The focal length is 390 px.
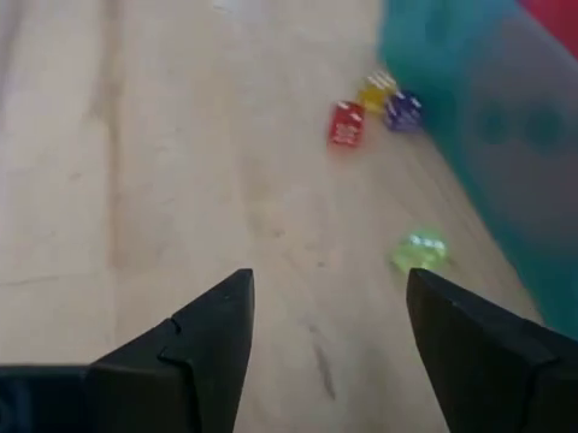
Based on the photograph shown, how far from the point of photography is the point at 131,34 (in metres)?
0.208

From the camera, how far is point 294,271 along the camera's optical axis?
137 millimetres

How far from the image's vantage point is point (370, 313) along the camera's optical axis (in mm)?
131

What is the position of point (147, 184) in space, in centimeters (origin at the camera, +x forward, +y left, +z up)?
(15.3, 5.5, 1.2)

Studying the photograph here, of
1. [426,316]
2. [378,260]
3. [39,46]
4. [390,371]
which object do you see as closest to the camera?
[426,316]

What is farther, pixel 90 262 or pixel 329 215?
pixel 329 215

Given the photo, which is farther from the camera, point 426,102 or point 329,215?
point 426,102

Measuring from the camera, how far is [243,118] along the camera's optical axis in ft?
0.585

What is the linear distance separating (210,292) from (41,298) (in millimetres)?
71

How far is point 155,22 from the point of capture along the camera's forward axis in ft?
0.712

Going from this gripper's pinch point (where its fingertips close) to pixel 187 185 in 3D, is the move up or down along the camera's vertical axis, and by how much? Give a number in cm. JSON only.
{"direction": "up", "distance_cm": 3.2}

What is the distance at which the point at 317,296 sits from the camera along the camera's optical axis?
0.132 m

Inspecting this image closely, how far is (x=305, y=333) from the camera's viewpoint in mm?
125

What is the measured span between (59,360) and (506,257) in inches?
6.20

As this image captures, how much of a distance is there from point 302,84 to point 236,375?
15.2 centimetres

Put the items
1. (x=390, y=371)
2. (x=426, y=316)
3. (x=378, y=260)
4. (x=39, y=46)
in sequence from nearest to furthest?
(x=426, y=316)
(x=390, y=371)
(x=378, y=260)
(x=39, y=46)

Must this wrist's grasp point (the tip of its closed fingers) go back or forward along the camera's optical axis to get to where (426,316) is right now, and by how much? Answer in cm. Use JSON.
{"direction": "back", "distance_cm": 1.8}

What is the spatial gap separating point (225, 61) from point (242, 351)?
6.30 inches

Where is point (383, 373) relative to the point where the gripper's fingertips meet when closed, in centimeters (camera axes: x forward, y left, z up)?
(1.1, -1.8, -2.9)

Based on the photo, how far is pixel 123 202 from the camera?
14.7 cm

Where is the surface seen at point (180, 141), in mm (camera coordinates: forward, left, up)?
(167, 47, 32)

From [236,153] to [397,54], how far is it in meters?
0.101

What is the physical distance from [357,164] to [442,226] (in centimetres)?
4.4

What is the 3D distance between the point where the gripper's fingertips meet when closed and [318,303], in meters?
0.024

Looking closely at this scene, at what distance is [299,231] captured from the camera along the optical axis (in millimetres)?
146

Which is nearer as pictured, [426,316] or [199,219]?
[426,316]

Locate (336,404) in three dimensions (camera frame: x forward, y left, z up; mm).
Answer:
(113, -14, -56)
